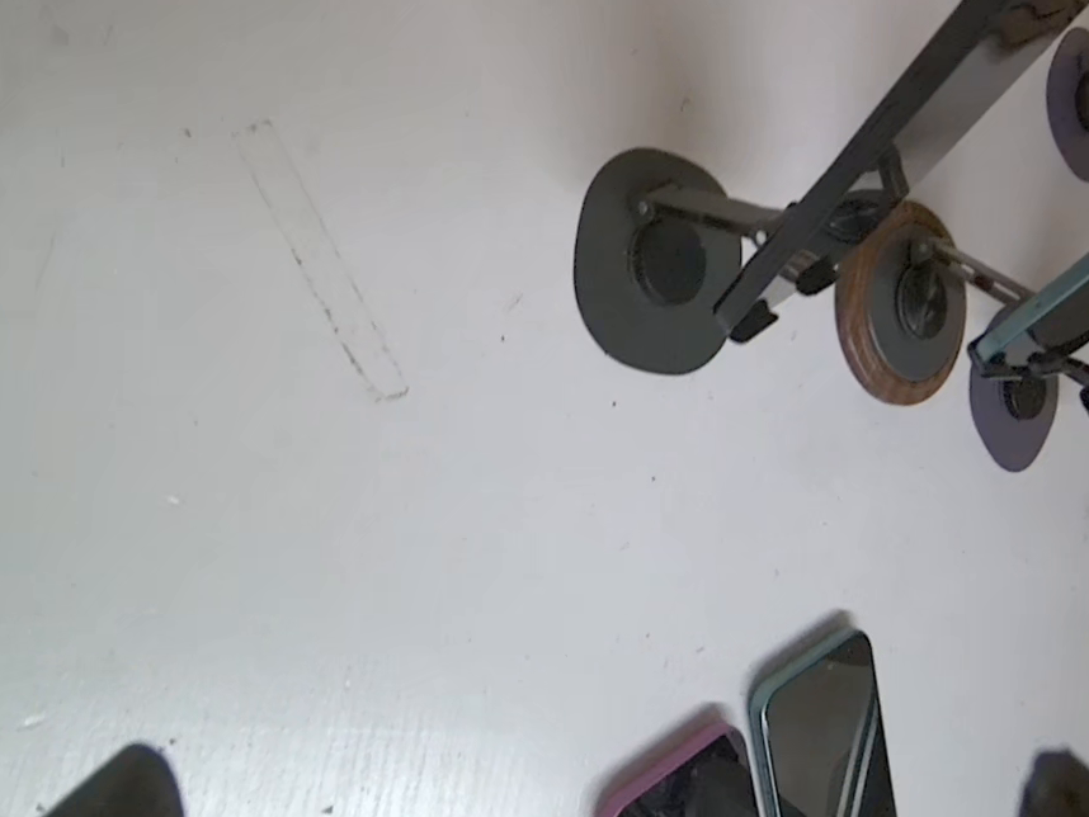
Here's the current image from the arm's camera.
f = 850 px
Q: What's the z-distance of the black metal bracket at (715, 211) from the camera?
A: Approximately 29.5 centimetres
